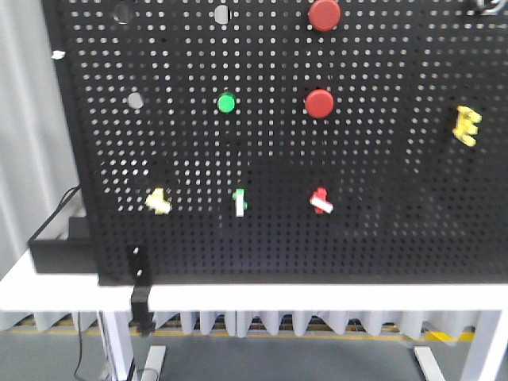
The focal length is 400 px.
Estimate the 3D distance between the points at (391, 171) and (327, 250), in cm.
17.0
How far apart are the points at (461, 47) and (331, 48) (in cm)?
17.6
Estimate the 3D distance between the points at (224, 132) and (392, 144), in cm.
25.5
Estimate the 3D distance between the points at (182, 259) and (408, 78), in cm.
45.7
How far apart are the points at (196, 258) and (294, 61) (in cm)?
36.1
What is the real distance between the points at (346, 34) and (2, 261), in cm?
161.7
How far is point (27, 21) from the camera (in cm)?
121.6
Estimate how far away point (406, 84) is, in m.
0.56
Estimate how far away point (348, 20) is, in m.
0.52
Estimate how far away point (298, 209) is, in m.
0.64
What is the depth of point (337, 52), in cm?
53.7
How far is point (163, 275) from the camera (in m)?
0.70
